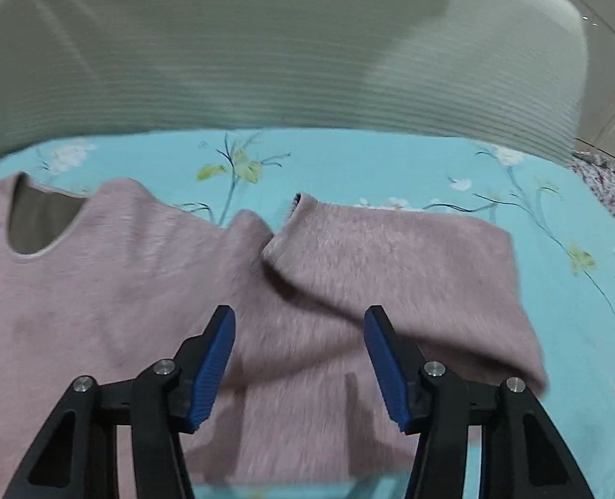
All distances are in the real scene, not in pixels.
straight-line distance the spot at pixel (191, 196) to the spot at pixel (317, 97) - 11.2 centimetres
depth reading for the grey-green ribbed bolster at (254, 44) - 16.1 centimetres
